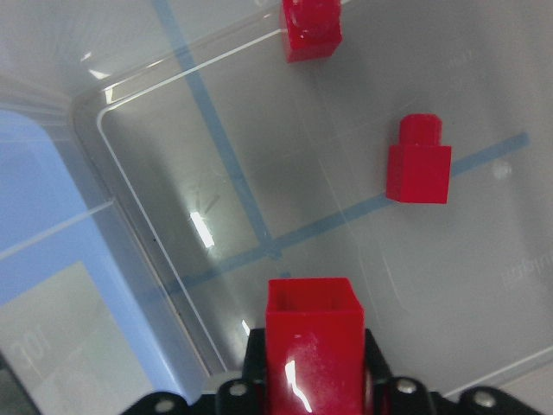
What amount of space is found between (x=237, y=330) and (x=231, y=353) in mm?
18

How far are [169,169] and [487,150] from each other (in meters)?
0.222

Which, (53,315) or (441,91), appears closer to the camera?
(53,315)

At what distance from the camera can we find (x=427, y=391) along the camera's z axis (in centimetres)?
10.8

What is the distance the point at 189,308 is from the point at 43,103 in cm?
16.4

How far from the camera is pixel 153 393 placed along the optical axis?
0.108 meters

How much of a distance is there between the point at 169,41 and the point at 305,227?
152 mm

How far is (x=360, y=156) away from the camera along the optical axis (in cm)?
28.0

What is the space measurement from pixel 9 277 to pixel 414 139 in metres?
0.228

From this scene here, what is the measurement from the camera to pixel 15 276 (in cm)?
17.6

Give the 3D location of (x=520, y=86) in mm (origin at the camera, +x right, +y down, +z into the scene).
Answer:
(163, -83, 278)

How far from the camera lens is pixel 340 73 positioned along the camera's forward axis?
0.883 feet

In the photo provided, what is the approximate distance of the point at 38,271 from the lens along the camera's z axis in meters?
0.190

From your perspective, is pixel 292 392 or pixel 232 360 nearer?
pixel 292 392

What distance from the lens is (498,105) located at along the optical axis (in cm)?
28.0

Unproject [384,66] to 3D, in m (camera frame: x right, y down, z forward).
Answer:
(0.068, -0.094, 0.270)

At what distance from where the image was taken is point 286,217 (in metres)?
0.285

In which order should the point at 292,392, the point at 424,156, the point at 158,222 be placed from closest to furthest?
the point at 292,392
the point at 424,156
the point at 158,222

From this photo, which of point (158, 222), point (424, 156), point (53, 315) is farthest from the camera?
point (158, 222)

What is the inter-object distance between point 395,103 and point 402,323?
0.161 m

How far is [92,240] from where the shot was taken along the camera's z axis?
0.785ft

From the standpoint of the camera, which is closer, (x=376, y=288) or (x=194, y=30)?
(x=194, y=30)

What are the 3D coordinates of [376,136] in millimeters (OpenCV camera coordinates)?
(64, -49, 279)
